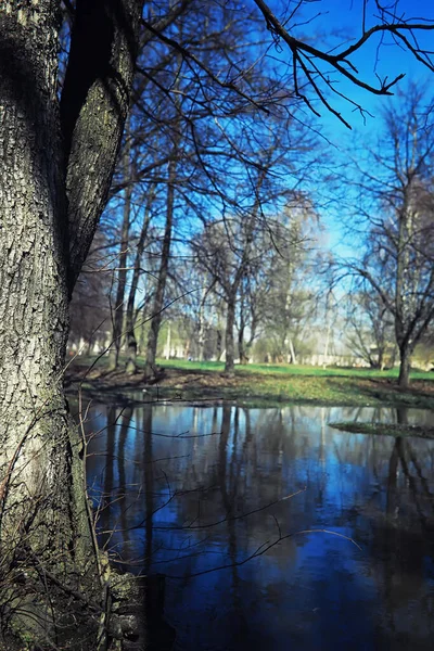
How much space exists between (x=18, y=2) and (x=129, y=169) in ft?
30.8

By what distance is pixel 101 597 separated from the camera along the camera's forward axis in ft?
8.22

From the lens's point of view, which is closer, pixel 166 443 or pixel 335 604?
pixel 335 604

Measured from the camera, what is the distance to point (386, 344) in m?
51.4

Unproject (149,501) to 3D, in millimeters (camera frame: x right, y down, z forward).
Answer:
(-678, 1764, 5895)

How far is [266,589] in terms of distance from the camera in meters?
4.01

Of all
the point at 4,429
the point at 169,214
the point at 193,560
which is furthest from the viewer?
the point at 169,214

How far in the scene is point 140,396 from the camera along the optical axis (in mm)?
16219

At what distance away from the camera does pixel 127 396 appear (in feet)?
51.8

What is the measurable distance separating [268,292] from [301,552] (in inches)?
1330

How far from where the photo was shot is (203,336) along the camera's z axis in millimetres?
52562

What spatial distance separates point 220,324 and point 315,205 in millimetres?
50059

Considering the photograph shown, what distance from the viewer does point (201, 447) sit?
8.96 m

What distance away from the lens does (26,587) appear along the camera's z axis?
2.57 metres

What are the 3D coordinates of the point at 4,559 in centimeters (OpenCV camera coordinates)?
(-90, 99, 251)

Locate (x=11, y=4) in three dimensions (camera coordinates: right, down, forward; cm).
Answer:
(-102, -159, 291)

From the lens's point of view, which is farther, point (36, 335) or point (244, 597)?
point (244, 597)

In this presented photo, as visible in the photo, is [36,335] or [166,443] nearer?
[36,335]

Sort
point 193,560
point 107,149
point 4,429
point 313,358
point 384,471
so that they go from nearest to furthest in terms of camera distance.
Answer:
point 4,429 → point 107,149 → point 193,560 → point 384,471 → point 313,358

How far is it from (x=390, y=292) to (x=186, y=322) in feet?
41.5

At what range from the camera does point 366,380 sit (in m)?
26.8

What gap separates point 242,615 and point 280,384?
18.8 m

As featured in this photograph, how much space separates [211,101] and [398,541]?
14.0 ft
